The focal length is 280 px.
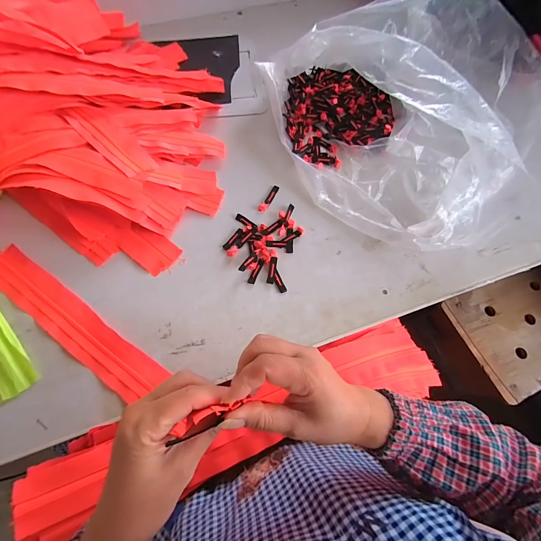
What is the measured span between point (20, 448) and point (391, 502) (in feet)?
1.517

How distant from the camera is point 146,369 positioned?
41.3 centimetres

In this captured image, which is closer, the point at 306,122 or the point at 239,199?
the point at 239,199

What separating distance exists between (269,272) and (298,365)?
269 mm

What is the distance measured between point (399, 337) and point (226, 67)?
2.368 feet

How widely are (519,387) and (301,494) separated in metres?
0.601

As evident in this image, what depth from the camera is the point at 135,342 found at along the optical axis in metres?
0.425

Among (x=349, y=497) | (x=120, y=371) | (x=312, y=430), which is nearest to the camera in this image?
(x=312, y=430)

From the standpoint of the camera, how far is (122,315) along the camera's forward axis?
0.441 metres

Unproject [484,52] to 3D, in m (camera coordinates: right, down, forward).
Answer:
(0.470, -0.479, 0.615)

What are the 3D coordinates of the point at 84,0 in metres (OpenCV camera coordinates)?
(-0.388, -0.562, 0.584)

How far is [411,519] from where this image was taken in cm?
21.7

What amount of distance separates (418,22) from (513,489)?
0.791 meters

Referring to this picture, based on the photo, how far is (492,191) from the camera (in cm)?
53.5

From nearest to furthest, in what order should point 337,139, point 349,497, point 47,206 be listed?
point 349,497 → point 47,206 → point 337,139

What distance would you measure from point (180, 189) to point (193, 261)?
13.6cm

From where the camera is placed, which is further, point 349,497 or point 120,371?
point 120,371

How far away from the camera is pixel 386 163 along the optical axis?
56.5 centimetres

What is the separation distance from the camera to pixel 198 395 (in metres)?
0.213

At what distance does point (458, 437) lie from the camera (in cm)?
25.5

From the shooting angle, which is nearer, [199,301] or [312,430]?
[312,430]

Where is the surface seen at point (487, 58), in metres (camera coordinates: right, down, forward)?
(0.482, -0.472, 0.623)

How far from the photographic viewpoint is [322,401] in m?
0.211
